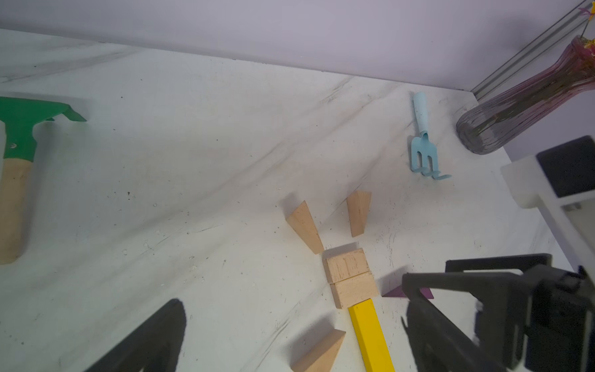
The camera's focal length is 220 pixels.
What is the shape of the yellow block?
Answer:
A rectangular bar
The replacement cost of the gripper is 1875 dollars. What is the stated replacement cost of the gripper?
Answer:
1875 dollars
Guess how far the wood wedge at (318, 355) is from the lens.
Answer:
0.240 m
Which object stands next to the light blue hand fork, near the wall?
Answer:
A transparent vase
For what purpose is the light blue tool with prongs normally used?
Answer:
Loosening soil in a garden
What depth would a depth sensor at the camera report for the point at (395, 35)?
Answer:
0.453 m
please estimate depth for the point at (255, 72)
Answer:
0.389 m
